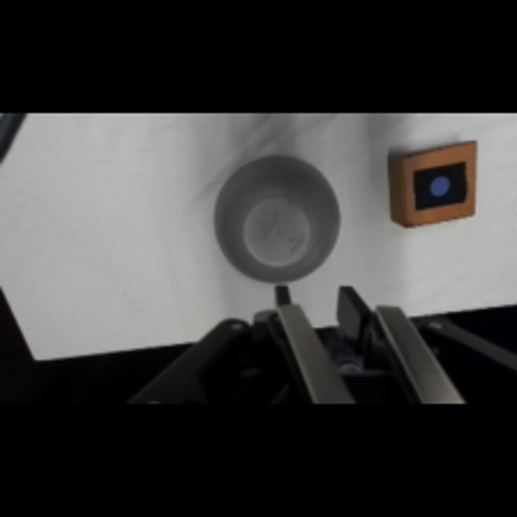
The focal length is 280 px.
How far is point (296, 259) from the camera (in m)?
0.36
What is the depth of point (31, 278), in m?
0.43
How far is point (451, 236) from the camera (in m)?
0.40
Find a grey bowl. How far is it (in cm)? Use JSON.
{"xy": [278, 220], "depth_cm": 33.9}
